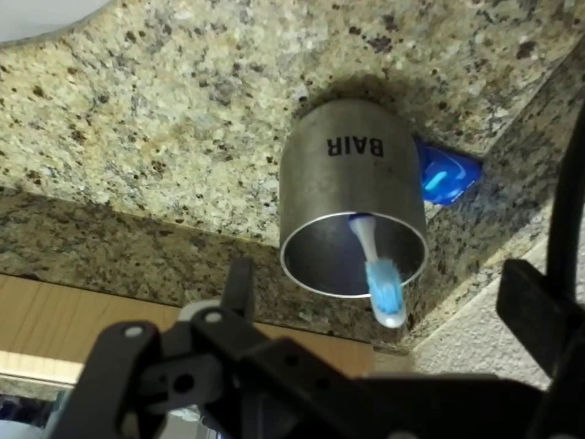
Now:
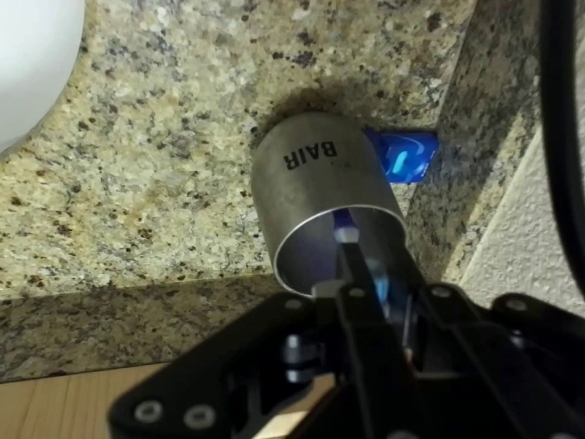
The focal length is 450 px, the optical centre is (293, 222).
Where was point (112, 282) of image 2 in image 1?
[110, 202]
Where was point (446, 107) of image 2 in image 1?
[502, 141]
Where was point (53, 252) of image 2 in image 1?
[60, 154]
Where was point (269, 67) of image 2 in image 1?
[341, 39]
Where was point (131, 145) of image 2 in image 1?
[173, 73]
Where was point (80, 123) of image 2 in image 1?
[129, 33]
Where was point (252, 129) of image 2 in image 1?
[301, 98]
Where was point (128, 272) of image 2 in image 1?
[129, 199]
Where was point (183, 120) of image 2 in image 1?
[235, 65]
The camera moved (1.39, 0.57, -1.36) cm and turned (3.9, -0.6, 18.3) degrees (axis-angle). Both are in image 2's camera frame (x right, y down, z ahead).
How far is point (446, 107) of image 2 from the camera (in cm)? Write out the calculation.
Match in image 1: (502, 141)
Lens distortion: small
Corrected for the turn = (502, 141) rotated by (-3.9, 0.6, -18.3) degrees = (474, 110)
Shift in x = 474 - 446 = 28 px
Pixels from centre = 474 - 293 = 181 px
Depth = (focal length * move right - pixels from centre * move ahead) / shift = (450 * 1.39 - 181 * (-1.36)) / 28 = (625.5 - (-246.16)) / 28 = 871.66 / 28 = 31.1 cm
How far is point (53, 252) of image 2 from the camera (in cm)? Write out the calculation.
Match in image 1: (60, 154)
Lens distortion: small
Corrected for the turn = (60, 154) rotated by (-3.9, 0.6, -18.3) degrees = (62, 260)
Shift in x = 62 - 53 = 9 px, too small to triangulate
Depth ≈ 36.2 cm
